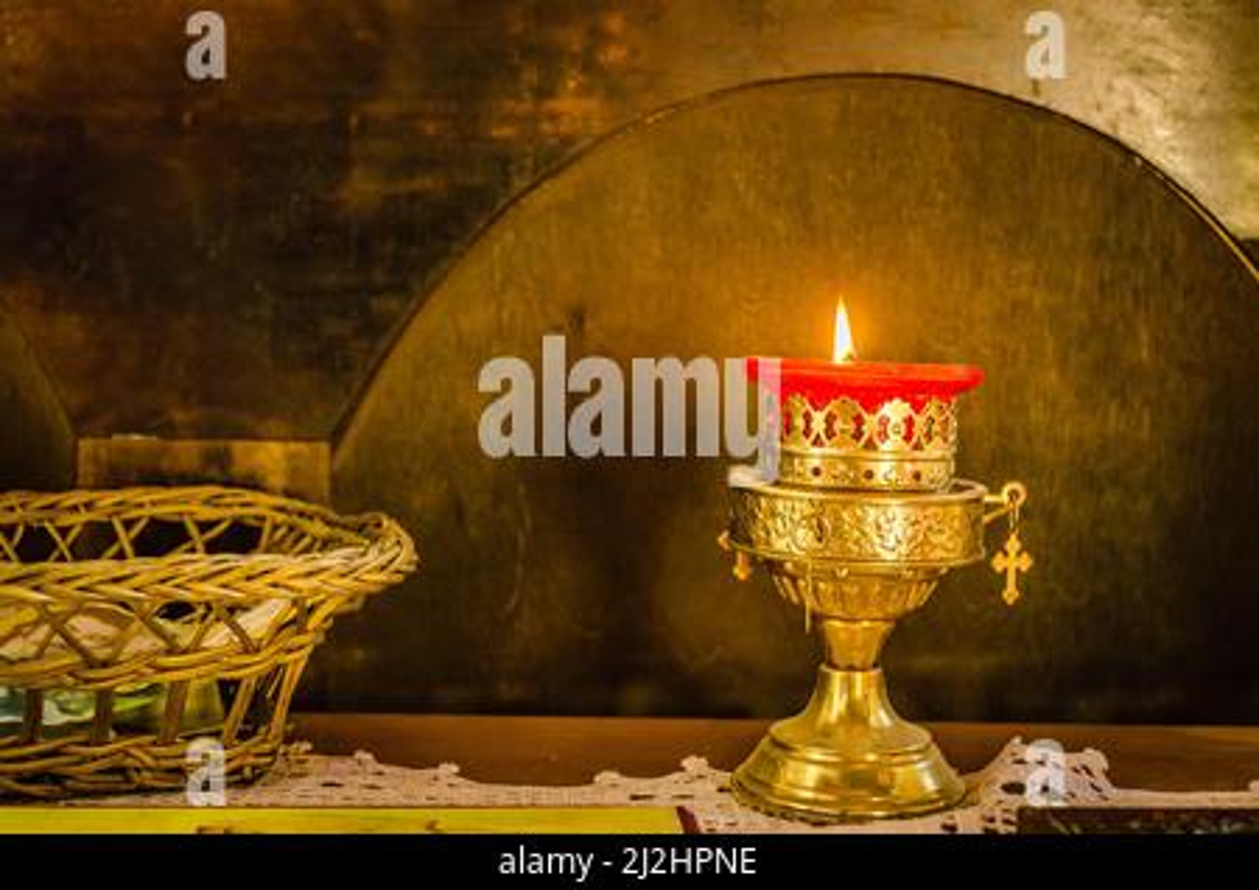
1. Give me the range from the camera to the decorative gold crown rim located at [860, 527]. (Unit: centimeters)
66.9 cm, roughly.
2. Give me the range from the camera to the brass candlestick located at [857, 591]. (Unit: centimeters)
68.2 cm, roughly.
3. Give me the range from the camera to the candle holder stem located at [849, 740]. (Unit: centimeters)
68.9 cm, roughly.
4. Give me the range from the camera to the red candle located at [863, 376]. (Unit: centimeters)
66.8 cm, roughly.
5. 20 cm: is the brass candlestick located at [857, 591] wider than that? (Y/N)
N
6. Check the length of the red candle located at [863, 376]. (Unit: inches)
Probably 2.9 in.
